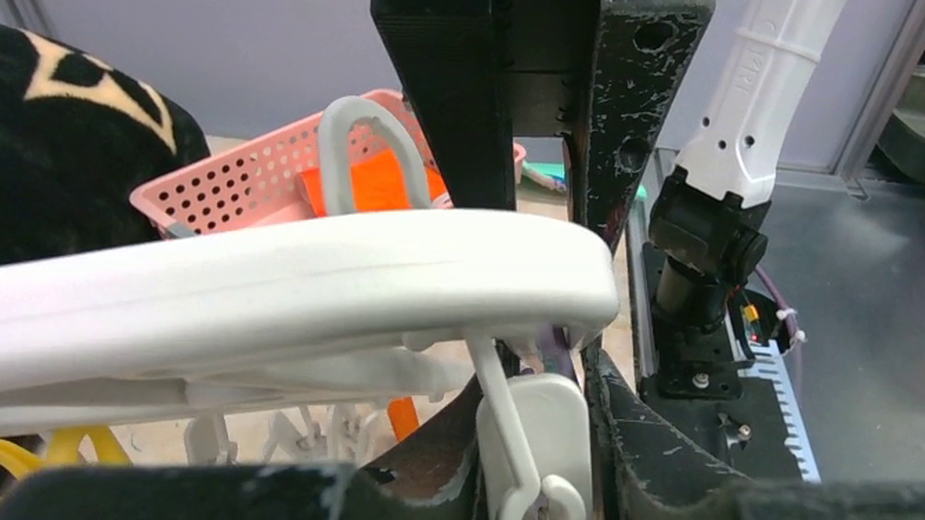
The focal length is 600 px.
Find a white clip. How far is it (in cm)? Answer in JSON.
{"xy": [530, 414], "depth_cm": 8.0}
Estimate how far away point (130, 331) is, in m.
0.06
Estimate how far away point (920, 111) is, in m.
0.91
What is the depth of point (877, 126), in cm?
74.6
